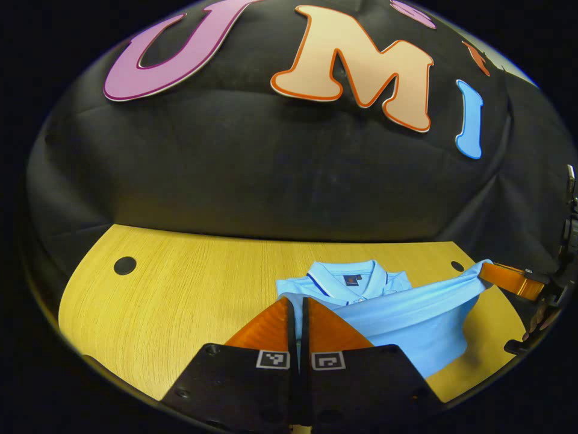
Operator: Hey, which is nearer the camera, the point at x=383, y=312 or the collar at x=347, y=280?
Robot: the point at x=383, y=312
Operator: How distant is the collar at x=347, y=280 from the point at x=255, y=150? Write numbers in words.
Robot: twenty-nine centimetres
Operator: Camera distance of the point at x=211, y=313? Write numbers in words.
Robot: twenty-two centimetres
